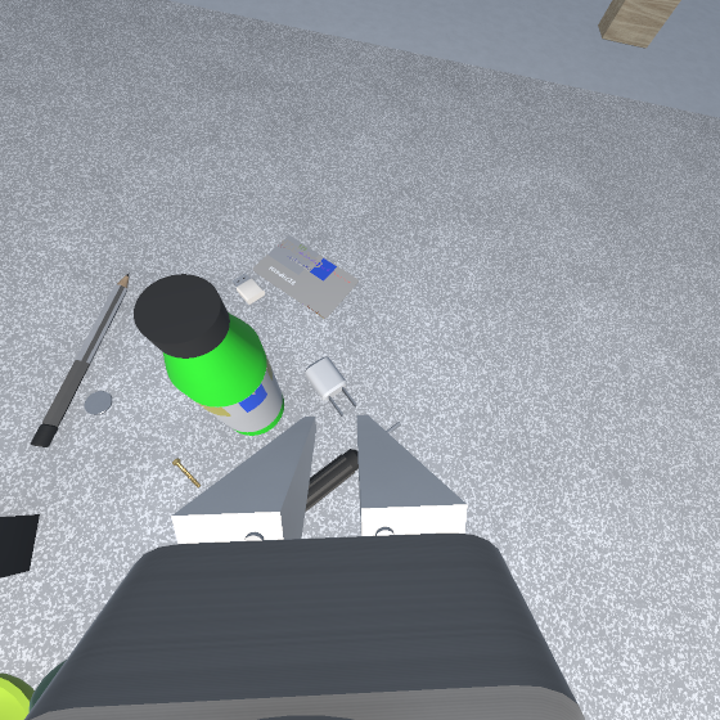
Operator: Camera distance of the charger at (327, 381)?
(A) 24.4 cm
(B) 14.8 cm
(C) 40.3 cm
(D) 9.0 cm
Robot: (A)
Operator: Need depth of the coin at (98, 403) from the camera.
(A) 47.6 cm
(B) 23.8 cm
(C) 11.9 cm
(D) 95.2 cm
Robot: (B)
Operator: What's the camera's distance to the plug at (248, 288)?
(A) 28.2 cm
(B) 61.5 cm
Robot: (A)
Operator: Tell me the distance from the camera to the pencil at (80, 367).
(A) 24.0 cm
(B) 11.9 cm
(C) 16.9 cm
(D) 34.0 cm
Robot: (A)
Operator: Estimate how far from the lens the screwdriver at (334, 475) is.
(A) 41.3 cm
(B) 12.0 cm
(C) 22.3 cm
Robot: (C)
